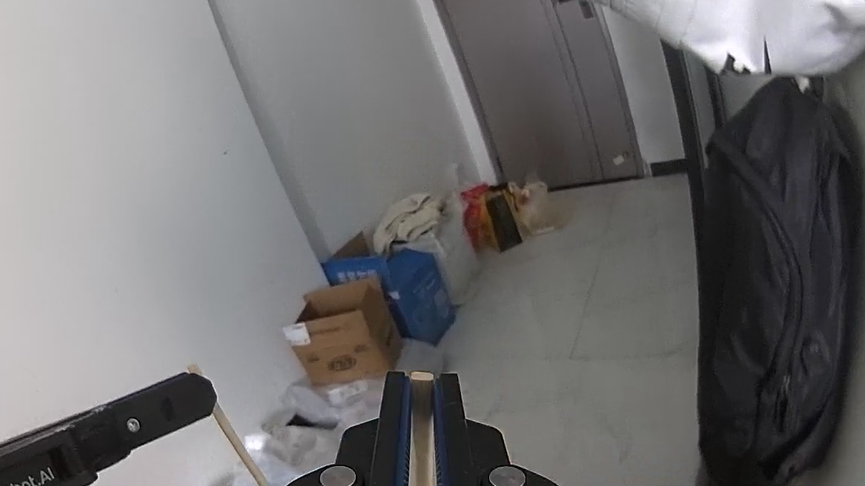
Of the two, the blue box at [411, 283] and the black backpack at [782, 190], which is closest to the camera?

The nearer one is the black backpack.

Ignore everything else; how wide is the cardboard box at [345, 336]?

Around 28.8 cm, I'd say.

